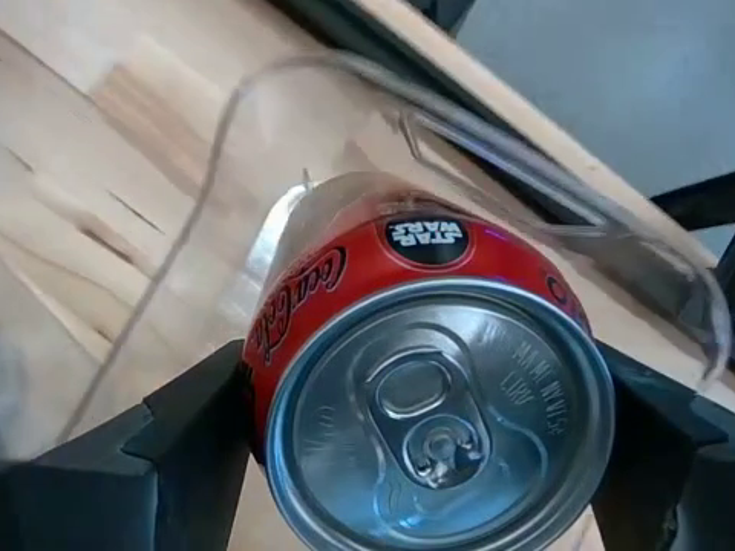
- Depth of the red soda can @ column 437, row 406 from the viewer? Round it.
- ~8cm
- Next: the surface at column 486, row 458 or the surface at column 591, row 274, which is closer to the camera?
- The surface at column 486, row 458
- What distance is the surface at column 75, row 187 from the camera at? Round it.
- ~24cm
- What's the camera depth reading for the surface at column 559, row 207? Round it.
- ~26cm
- distance camera the surface at column 58, row 234
Round it.
- ~24cm
- Depth estimate for the surface at column 594, row 308, please. Round it.
- ~27cm
